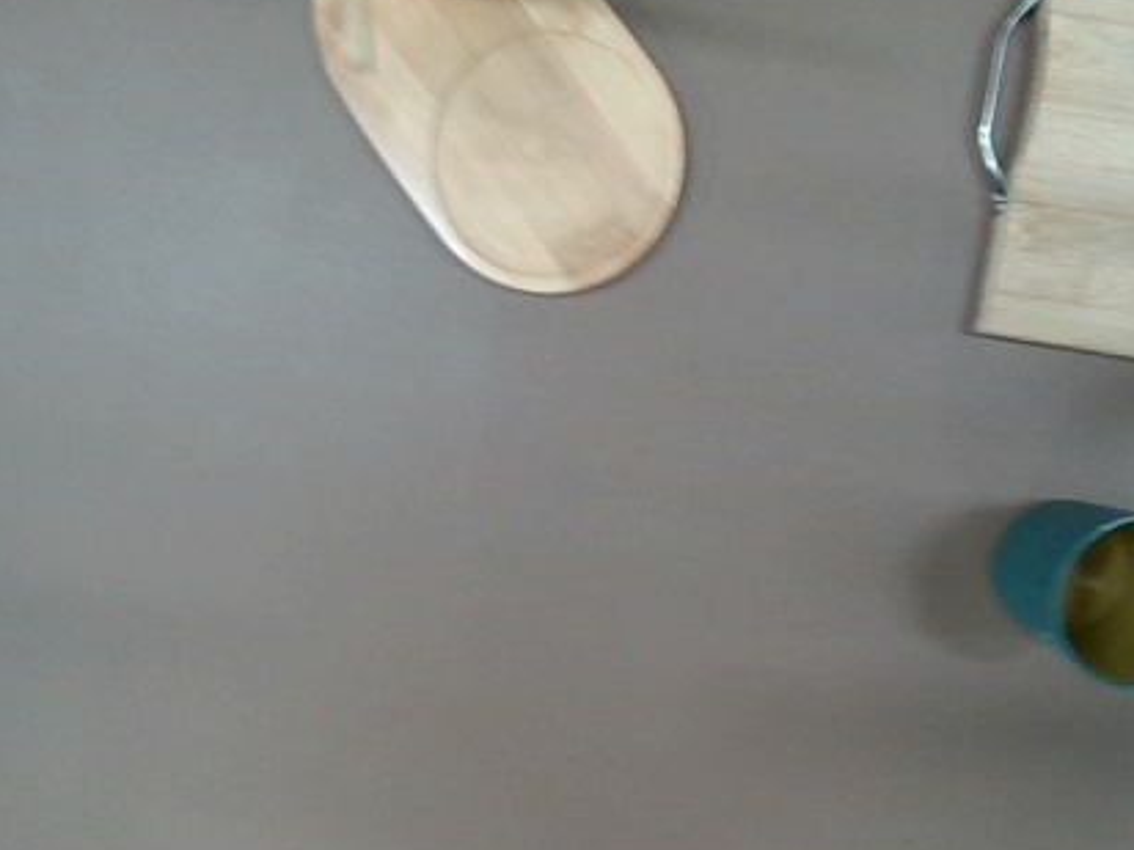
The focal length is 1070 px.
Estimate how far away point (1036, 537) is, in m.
0.540
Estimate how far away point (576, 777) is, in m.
0.615
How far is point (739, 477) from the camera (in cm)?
58.0
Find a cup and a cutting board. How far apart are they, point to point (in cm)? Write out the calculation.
Cup: pixel (1116, 587), depth ~ 56.8 cm
Cutting board: pixel (485, 67), depth ~ 53.7 cm
Difference across the image ~ 42.4 cm
Depth difference = 56.8 - 53.7 = 3.1 cm
Distance = sqrt(difference across the image**2 + depth difference**2) = sqrt(42.4**2 + 3.1**2) = 42.5 cm
